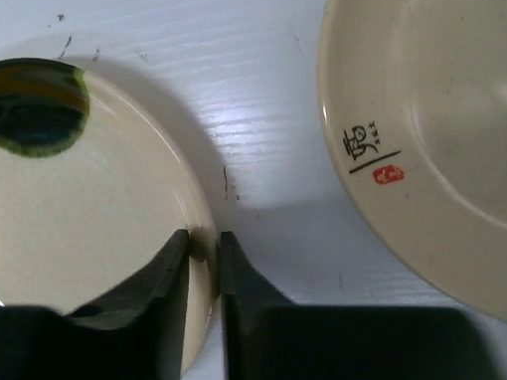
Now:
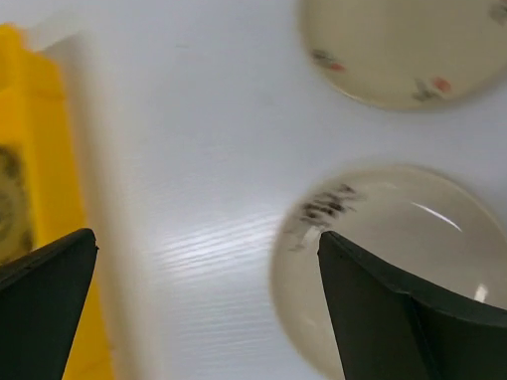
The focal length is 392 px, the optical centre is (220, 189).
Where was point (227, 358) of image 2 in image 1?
out of view
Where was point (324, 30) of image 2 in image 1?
[372, 61]
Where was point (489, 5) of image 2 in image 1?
out of view
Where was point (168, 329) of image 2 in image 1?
out of view
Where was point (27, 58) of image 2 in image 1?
out of view
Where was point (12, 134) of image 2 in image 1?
out of view
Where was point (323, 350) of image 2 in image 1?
out of view
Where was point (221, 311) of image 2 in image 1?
out of view
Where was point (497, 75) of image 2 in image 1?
out of view
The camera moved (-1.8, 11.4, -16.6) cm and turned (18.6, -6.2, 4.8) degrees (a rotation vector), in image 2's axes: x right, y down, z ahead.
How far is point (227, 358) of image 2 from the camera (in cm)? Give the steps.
In image 1: out of view, so can't triangulate
Estimated depth ≈ 30.5 cm
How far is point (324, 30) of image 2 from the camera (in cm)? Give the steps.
In image 1: (372, 61)
Lens distortion: small
With the camera's turn undone = (372, 61) rotated by (-18.6, 6.2, -4.8) degrees = (407, 176)
Shift in y = 176 - 30 = 146 px
Pixels from centre = 176 - 189 = -13 px
Depth = (focal length × move down - pixels from centre × move ahead) / shift = (392 × 11.4 - (-13) × (-16.6)) / 146 = (4468.8 - 215.8) / 146 = 4253 / 146 = 29.1 cm
